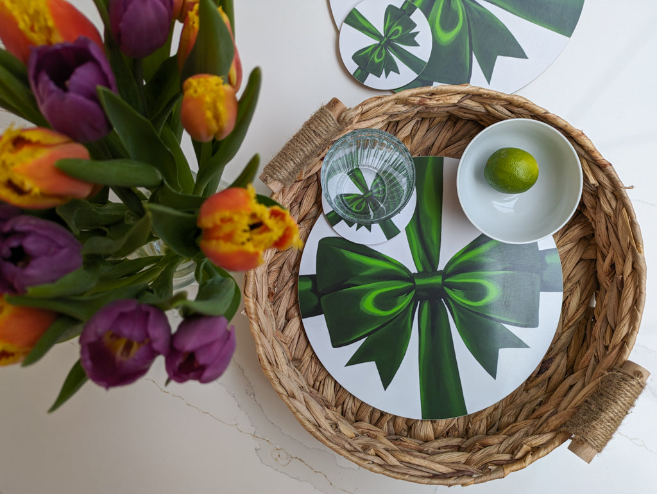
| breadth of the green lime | 4.4 centimetres |
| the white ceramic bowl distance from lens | 67.1 centimetres |
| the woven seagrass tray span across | 42.7 centimetres |
